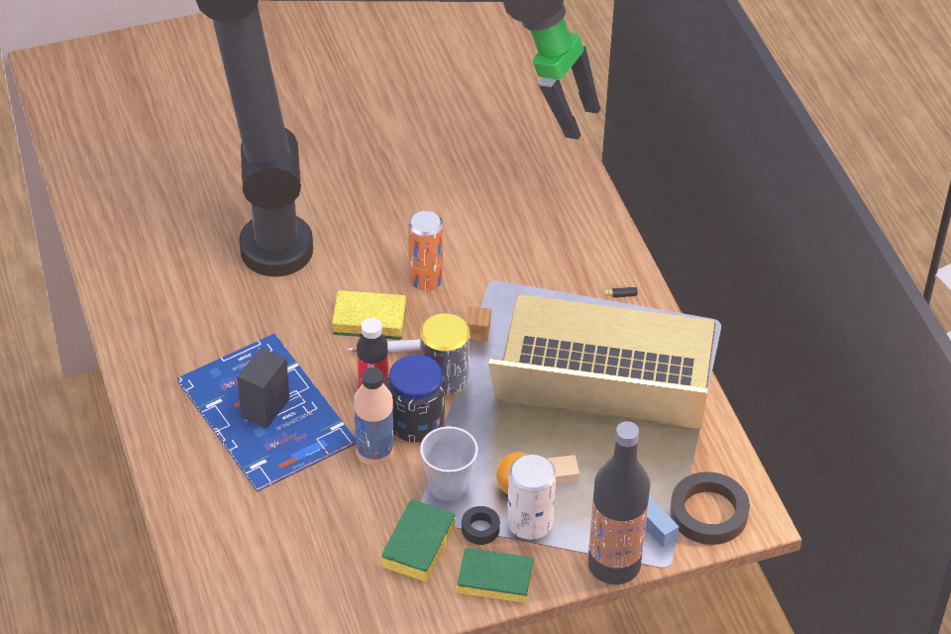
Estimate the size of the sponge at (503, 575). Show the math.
Physical span: about 9.9 cm
Edge pixels: (460, 569), (530, 580)
Apparent span = sqrt((530 - 460)^2 + (580 - 569)^2) = 71 px
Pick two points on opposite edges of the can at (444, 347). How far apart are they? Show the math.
Physical span: about 9.8 cm
Edge pixels: (444, 313), (444, 378)
Apparent span = 378 - 313 = 65 px
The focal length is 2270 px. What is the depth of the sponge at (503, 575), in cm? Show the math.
Distance from the camera = focal length * physical span / apparent span = 2270 * 9.9 / 71 = 316.5 cm
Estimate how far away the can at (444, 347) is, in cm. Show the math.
Distance from the camera = focal length * physical span / apparent span = 2270 * 9.8 / 65 = 342.2 cm
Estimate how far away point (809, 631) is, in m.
4.12
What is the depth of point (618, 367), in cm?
346.4
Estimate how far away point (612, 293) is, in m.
3.57
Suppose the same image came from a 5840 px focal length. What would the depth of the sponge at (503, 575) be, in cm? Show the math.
Distance from the camera = focal length * physical span / apparent span = 5840 * 9.9 / 71 = 814.3 cm
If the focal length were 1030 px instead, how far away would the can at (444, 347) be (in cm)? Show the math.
Distance from the camera = focal length * physical span / apparent span = 1030 * 9.8 / 65 = 155.3 cm
